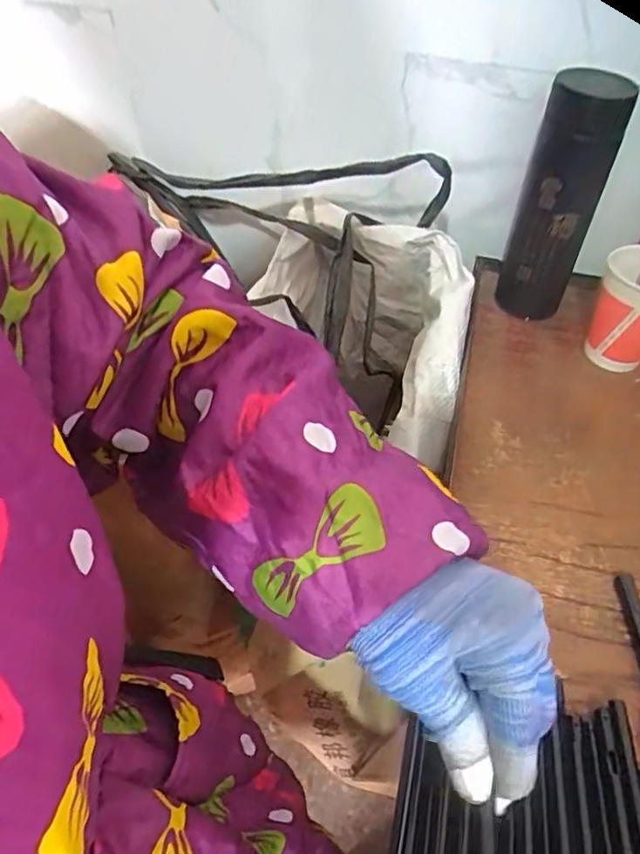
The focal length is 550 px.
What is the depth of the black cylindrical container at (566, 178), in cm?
50.2
